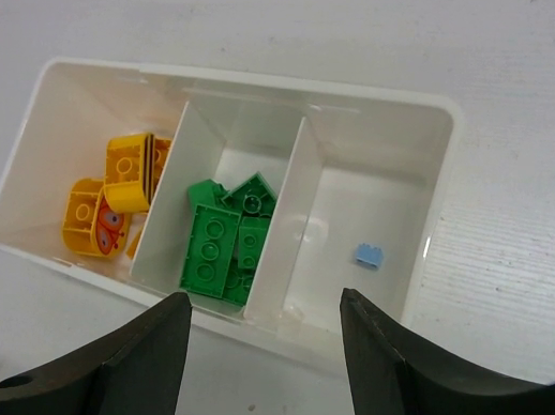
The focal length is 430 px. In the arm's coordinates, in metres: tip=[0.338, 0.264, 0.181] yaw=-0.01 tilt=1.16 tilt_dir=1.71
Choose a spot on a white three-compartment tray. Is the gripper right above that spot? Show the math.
White three-compartment tray: pixel (355, 157)
Spot straight below the gripper: (345, 327)
Offset right in the image ≈ 0.018 m
Offset up in the image ≈ 0.113 m
Image right, in the arm's axes = (cos(yaw), sin(yaw)) = (cos(-0.01), sin(-0.01)) = (1.000, -0.010)
Image up, in the arm's axes = (-sin(yaw), cos(yaw)) = (0.010, 1.000)
Move = offset right × image right + offset up × image up = 0.018 × (1.000, -0.010) + 0.113 × (0.010, 1.000) = (0.019, 0.113) m
Goal = tip + move = (0.338, 0.264) + (0.019, 0.113) = (0.357, 0.377) m
Distance to move = √(0.019² + 0.113²) = 0.115 m
Lined up (within 0.02 m)? 0.115 ≥ 0.02, so no
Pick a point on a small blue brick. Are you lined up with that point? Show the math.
Small blue brick: pixel (369, 256)
Spot straight below the gripper: (345, 327)
Offset right in the image ≈ 0.023 m
Offset up in the image ≈ 0.043 m
Image right, in the arm's axes = (cos(yaw), sin(yaw)) = (cos(-0.01), sin(-0.01)) = (1.000, -0.010)
Image up, in the arm's axes = (-sin(yaw), cos(yaw)) = (0.010, 1.000)
Move = offset right × image right + offset up × image up = 0.023 × (1.000, -0.010) + 0.043 × (0.010, 1.000) = (0.023, 0.043) m
Goal = tip + move = (0.338, 0.264) + (0.023, 0.043) = (0.361, 0.307) m
Distance to move = √(0.023² + 0.043²) = 0.049 m
Lined up (within 0.02 m)? 0.049 ≥ 0.02, so no
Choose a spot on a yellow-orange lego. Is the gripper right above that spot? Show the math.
Yellow-orange lego: pixel (95, 231)
Spot straight below the gripper: (345, 327)
Offset right in the image ≈ -0.178 m
Offset up in the image ≈ 0.074 m
Image right, in the arm's axes = (cos(yaw), sin(yaw)) = (cos(-0.01), sin(-0.01)) = (1.000, -0.010)
Image up, in the arm's axes = (-sin(yaw), cos(yaw)) = (0.010, 1.000)
Move = offset right × image right + offset up × image up = -0.178 × (1.000, -0.010) + 0.074 × (0.010, 1.000) = (-0.177, 0.076) m
Goal = tip + move = (0.338, 0.264) + (-0.177, 0.076) = (0.161, 0.340) m
Distance to move = √((-0.177)² + 0.076²) = 0.193 m
Lined up (within 0.02 m)? 0.193 ≥ 0.02, so no
